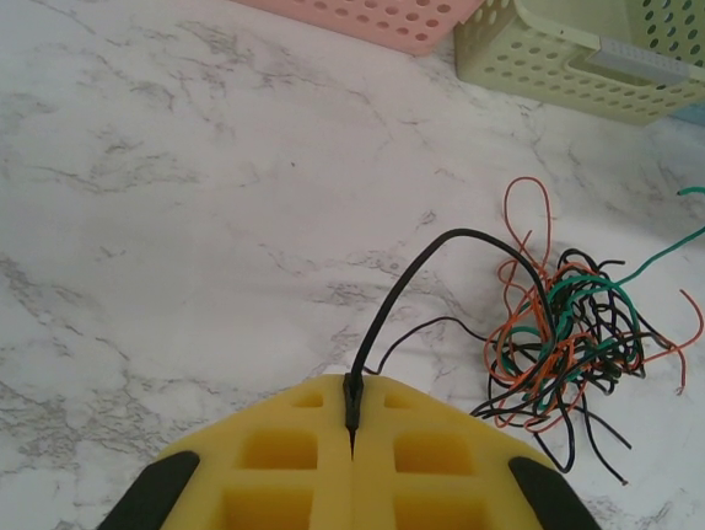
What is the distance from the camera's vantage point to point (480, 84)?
0.365 m

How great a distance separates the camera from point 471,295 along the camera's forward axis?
32.4 centimetres

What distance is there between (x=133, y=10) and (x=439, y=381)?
0.298 m

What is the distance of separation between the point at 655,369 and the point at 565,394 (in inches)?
3.71

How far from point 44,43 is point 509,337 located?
0.330m

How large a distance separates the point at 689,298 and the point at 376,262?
280 mm

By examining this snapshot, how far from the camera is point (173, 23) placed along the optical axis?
296 millimetres

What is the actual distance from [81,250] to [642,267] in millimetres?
399

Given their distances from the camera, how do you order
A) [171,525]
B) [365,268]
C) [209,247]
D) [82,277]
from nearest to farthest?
1. [171,525]
2. [82,277]
3. [209,247]
4. [365,268]

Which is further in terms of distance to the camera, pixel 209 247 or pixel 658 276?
pixel 658 276

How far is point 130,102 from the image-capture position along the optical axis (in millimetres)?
276

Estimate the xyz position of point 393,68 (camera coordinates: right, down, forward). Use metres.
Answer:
(0.030, -0.143, 0.346)

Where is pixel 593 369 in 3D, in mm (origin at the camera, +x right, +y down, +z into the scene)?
(152, 66, 302)

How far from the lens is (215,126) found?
0.952 feet

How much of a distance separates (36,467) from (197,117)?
0.202 metres

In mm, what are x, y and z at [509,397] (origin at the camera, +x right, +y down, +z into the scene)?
(99, 84, 304)

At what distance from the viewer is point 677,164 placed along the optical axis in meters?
0.429

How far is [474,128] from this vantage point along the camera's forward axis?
1.175 feet

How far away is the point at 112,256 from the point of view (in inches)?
10.00

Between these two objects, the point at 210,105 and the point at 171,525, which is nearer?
the point at 171,525

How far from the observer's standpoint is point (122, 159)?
0.876 feet

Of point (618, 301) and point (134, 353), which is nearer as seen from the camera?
point (134, 353)

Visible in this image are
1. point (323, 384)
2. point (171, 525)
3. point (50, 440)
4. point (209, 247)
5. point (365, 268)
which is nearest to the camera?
point (171, 525)
